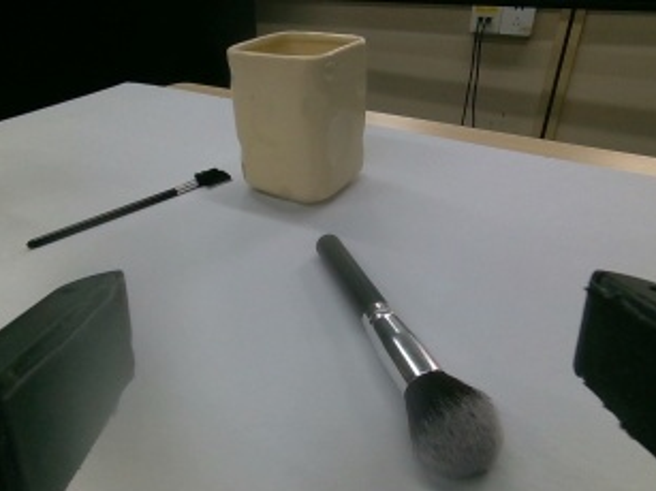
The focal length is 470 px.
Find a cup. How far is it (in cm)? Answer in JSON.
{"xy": [298, 69], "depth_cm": 29.3}
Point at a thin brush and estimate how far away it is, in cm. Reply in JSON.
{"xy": [212, 176], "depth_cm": 40.0}
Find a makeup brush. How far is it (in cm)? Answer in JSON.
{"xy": [454, 428], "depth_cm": 16.5}
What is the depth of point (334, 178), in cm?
34.7
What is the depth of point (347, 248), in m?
0.305
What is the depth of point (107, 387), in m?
0.079
